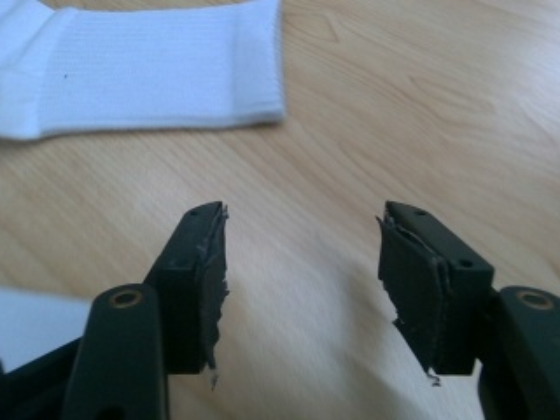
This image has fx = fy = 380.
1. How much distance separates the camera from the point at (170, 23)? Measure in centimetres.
17.8 cm, roughly.
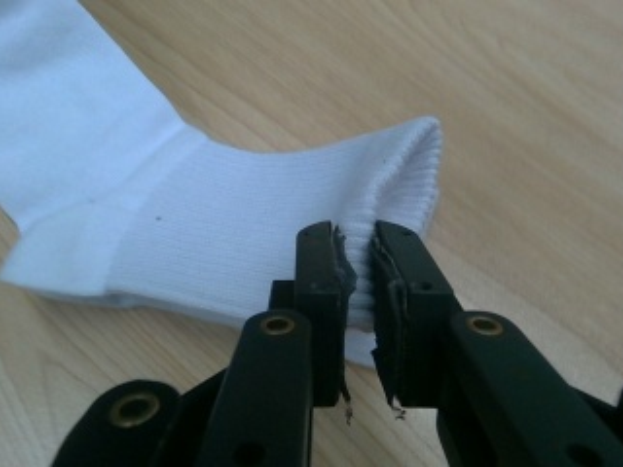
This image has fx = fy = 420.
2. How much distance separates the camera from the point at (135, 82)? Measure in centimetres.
19.4 cm, roughly.
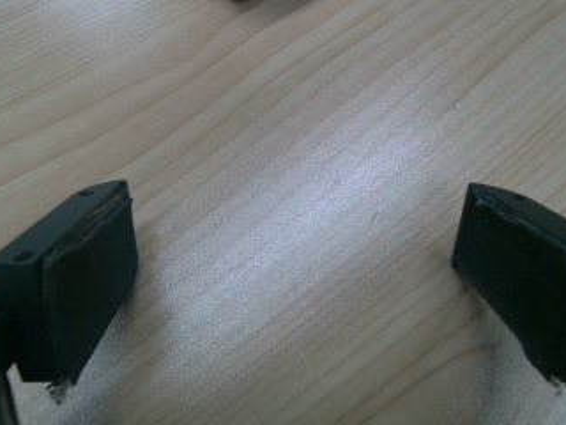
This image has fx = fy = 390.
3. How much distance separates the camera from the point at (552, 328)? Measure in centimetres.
6.9 cm, roughly.
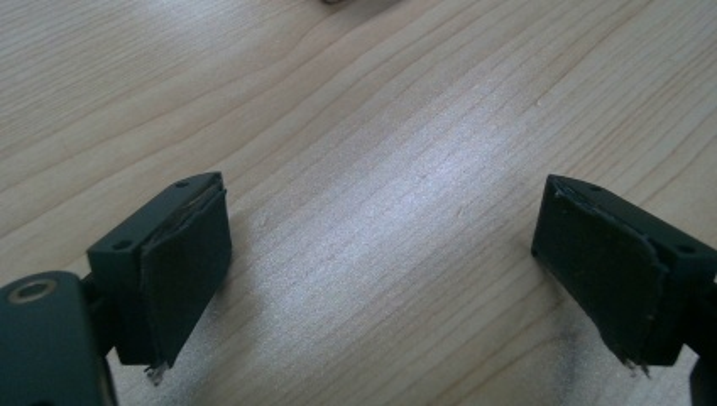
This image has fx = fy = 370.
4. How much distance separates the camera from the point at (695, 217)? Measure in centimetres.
11.0 cm, roughly.
